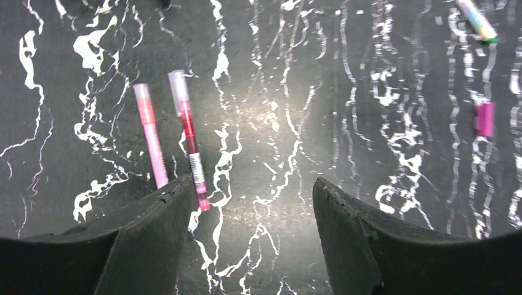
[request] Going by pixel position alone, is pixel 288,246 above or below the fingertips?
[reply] below
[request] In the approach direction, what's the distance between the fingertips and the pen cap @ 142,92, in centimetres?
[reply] 12.3
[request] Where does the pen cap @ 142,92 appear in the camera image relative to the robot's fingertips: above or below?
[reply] above
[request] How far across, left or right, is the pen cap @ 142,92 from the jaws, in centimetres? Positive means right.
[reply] -10.7
